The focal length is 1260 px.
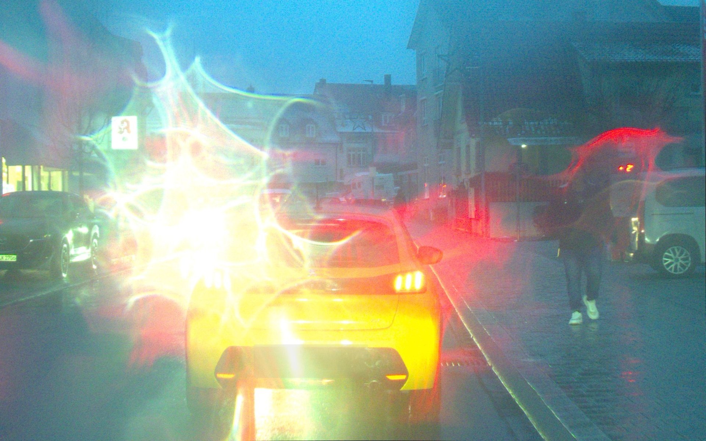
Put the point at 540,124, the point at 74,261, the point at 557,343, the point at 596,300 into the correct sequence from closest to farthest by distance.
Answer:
the point at 557,343
the point at 596,300
the point at 74,261
the point at 540,124

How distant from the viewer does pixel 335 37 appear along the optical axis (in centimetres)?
757

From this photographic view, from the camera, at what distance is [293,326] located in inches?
302

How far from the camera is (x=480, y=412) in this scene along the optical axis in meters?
8.84

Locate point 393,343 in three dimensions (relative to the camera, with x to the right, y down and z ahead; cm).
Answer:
(26, 77, 767)

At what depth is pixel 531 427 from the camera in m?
8.27

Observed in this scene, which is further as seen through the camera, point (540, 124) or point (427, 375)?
point (540, 124)

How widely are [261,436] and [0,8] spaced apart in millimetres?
57015

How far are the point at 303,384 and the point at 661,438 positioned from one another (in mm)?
2190

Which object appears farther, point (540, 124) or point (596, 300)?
point (540, 124)

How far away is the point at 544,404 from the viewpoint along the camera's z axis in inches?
358

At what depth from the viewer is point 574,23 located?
2243 inches

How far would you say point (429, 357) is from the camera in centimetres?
772

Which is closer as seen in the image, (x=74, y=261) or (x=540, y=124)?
(x=74, y=261)

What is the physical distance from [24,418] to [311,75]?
121 inches

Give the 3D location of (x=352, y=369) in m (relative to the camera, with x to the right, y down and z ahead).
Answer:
(0.01, 0.92, 7.61)

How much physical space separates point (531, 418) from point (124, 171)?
44.3 metres

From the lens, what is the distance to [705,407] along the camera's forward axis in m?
8.67

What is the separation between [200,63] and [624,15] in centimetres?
2618

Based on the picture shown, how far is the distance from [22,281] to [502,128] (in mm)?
32873

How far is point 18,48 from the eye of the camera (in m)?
50.8

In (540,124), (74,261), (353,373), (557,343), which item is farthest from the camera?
(540,124)

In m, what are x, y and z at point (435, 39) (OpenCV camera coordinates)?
(4.90, -10.13, 72.51)
